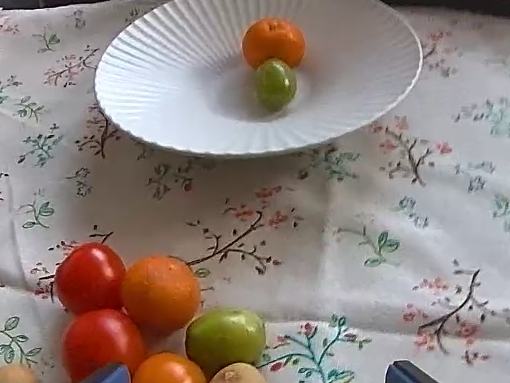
**Question:** If the photo were flipped horizontally, which side would the white ribbed plate at pixel (174, 79) be on, left or right?
**Answer:** right

**Question:** Relative to the green fruit at pixel (224, 336), does the orange fruit at pixel (271, 38) belong to the background or the foreground of the shot?
**Answer:** the background

**Question:** Would the white ribbed plate at pixel (174, 79) have to move rightward in the picture to reach its centre?
**Answer:** yes

**Question:** With fake shallow focus locked on the nearest part of the scene, which of the green fruit at pixel (224, 336) or the orange fruit at pixel (271, 38) would look softer?
**Answer:** the orange fruit

